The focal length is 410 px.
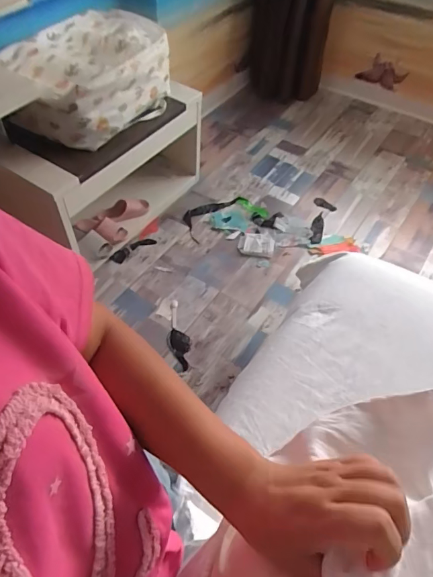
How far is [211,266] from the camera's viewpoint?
191.8 cm

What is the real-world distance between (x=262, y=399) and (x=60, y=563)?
0.705 m

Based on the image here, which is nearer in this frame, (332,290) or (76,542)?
(76,542)

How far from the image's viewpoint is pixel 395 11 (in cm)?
209.6

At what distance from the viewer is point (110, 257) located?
1.871 meters

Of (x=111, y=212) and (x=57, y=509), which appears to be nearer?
(x=57, y=509)

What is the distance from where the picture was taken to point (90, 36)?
156.5 centimetres

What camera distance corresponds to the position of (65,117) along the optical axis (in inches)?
56.33

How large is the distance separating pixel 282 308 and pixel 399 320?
0.695m

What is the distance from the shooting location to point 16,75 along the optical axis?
1.424 m

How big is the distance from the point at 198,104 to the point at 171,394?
1672mm

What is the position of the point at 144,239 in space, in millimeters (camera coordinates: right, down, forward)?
(-344, -233, 1951)

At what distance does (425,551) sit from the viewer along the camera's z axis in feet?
0.913

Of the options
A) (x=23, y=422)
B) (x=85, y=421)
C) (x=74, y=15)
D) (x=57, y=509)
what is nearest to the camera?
(x=23, y=422)

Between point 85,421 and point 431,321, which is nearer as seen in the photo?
point 85,421

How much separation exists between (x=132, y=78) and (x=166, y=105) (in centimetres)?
23.5

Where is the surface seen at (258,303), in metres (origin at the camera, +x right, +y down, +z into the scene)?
(0.177, 0.065, 1.746)

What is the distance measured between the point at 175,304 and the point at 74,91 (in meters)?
0.874

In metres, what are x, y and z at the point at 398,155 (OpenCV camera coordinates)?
(1.044, -0.765, 2.384)

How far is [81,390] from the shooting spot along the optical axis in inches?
11.72

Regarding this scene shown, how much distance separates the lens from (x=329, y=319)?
1.062m

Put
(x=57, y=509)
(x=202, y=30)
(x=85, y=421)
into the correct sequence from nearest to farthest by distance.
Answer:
(x=57, y=509)
(x=85, y=421)
(x=202, y=30)

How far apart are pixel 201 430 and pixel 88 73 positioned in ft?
4.826
